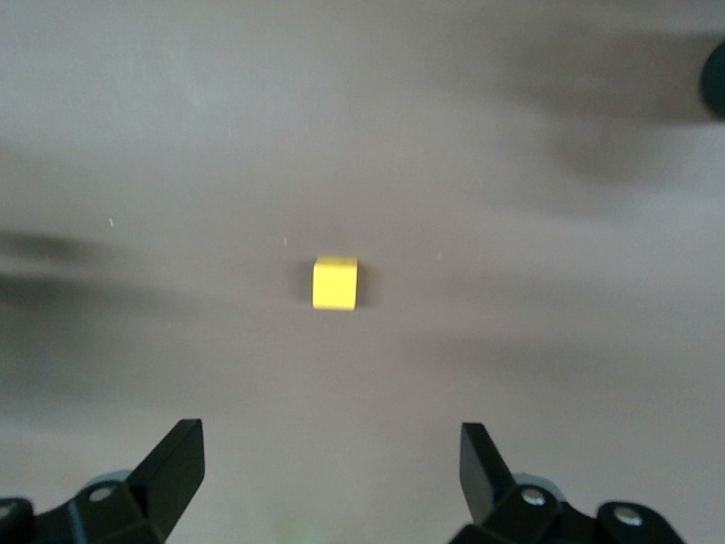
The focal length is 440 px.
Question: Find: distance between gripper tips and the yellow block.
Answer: The straight-line distance between the gripper tips and the yellow block is 34.5 cm.

